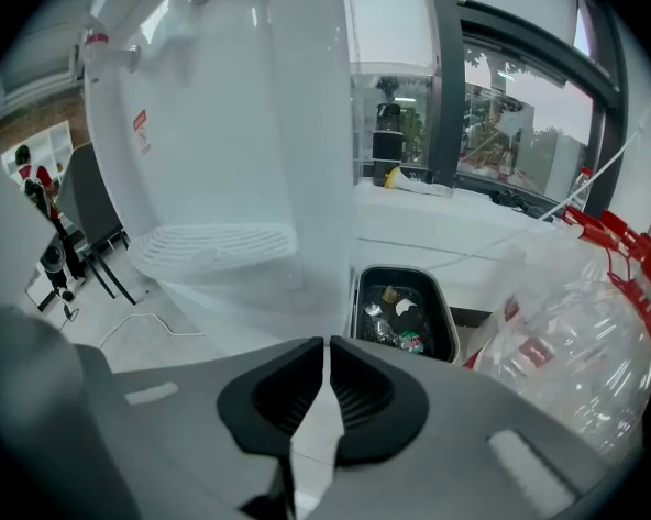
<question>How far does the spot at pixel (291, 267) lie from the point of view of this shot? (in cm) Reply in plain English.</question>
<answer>The spot at pixel (291, 267) has a depth from the camera of 10 cm.</answer>
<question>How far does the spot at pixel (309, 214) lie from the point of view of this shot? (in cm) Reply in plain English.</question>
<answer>The spot at pixel (309, 214) has a depth from the camera of 8 cm.</answer>
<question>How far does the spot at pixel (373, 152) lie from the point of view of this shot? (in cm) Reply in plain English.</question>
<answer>The spot at pixel (373, 152) has a depth from the camera of 42 cm.</answer>
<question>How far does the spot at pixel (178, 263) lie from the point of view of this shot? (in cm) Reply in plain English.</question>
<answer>The spot at pixel (178, 263) has a depth from the camera of 10 cm.</answer>
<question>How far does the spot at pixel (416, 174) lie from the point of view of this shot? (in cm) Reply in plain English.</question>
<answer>The spot at pixel (416, 174) has a depth from the camera of 47 cm.</answer>
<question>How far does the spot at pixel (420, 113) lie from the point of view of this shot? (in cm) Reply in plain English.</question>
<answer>The spot at pixel (420, 113) has a depth from the camera of 42 cm.</answer>
